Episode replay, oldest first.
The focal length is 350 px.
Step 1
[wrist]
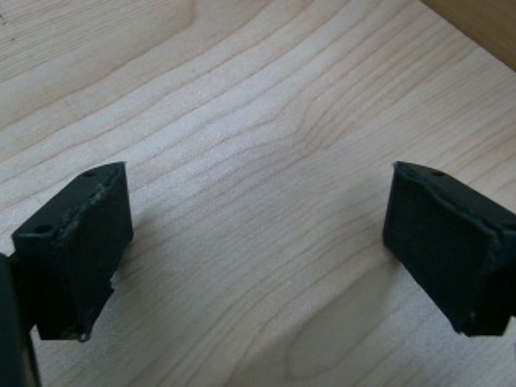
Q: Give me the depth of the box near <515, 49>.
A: 12.9 cm
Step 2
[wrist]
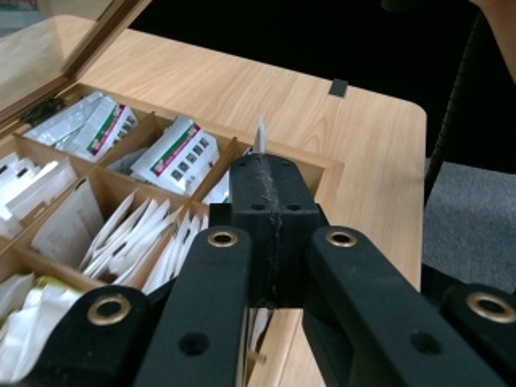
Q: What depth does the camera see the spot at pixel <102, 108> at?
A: 25.7 cm
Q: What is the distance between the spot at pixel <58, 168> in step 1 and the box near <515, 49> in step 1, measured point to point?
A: 16.1 cm
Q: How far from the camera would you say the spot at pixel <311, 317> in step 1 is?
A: 9.5 cm
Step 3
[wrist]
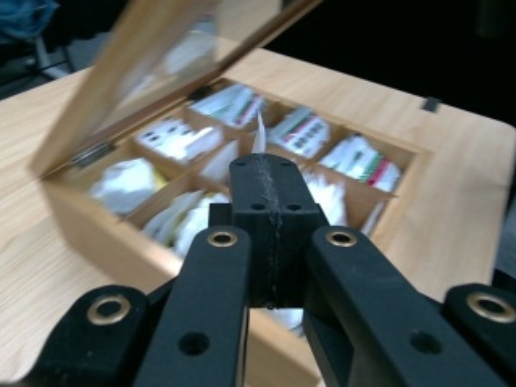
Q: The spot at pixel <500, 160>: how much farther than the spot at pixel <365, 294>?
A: 38.6 cm
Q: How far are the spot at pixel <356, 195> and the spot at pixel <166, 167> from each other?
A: 15.3 cm
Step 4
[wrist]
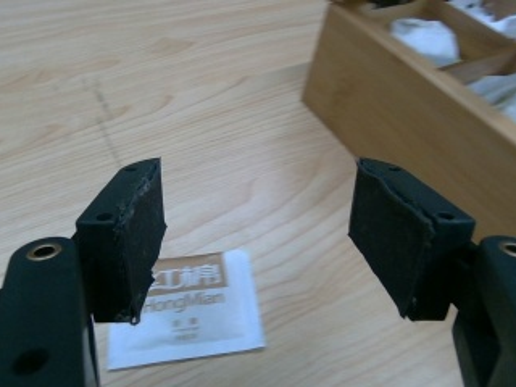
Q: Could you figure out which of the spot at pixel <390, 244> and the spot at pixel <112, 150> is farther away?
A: The spot at pixel <112, 150>
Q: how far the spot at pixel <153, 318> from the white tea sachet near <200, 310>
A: 2.2 cm
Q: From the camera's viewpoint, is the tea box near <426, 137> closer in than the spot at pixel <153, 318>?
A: No
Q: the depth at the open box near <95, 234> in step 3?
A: 23.6 cm
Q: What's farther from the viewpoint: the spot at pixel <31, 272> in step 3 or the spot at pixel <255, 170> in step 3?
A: The spot at pixel <31, 272> in step 3
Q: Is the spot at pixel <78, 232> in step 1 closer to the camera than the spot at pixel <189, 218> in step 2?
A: Yes
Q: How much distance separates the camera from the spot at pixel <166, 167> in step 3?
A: 28.1 cm
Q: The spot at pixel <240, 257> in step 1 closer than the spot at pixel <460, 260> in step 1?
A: No
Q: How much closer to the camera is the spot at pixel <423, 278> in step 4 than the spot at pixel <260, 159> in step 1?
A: 3.7 cm
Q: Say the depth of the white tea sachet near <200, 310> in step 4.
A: 16.5 cm
